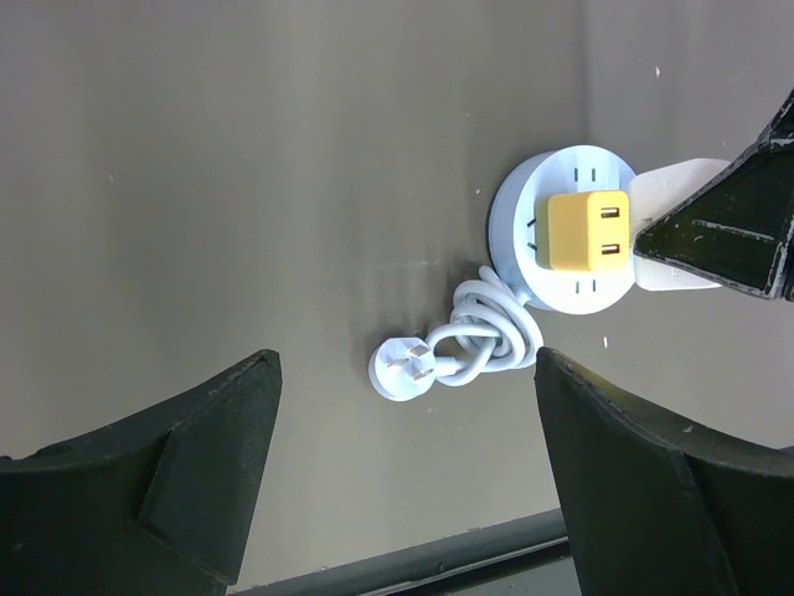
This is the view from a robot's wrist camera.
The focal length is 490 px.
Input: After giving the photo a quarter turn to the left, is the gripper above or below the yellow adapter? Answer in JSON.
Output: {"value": "below"}
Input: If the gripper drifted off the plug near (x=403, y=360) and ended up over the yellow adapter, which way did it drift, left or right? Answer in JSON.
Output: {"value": "right"}
